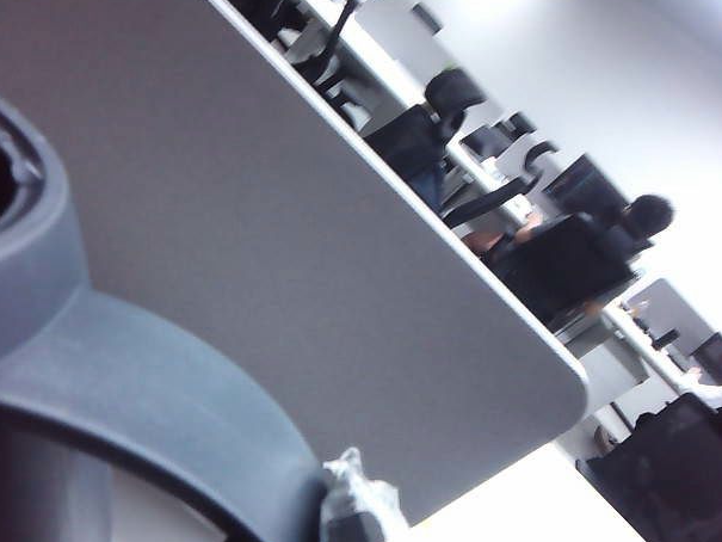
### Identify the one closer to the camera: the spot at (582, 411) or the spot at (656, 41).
The spot at (582, 411)

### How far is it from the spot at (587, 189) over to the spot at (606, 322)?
Roughly 1.053m

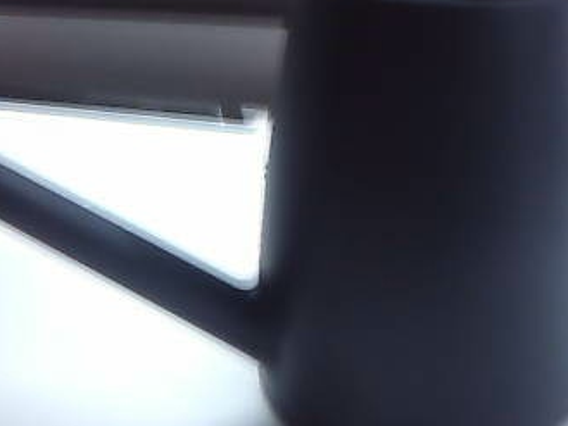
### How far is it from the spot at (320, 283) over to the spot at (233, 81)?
Roughly 0.466m

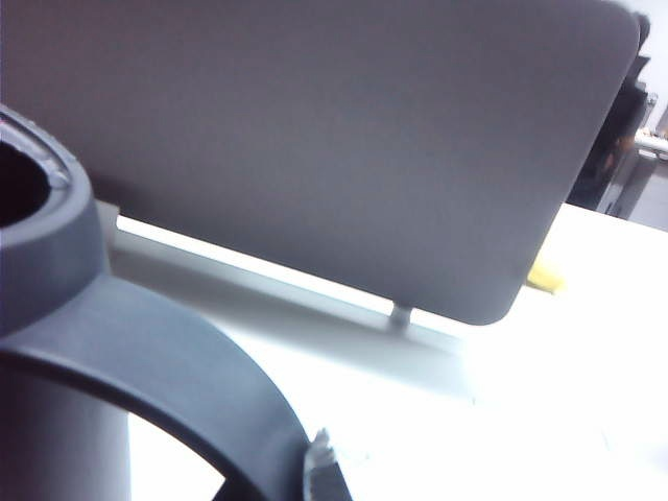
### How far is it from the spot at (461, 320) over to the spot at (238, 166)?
Roughly 0.285m

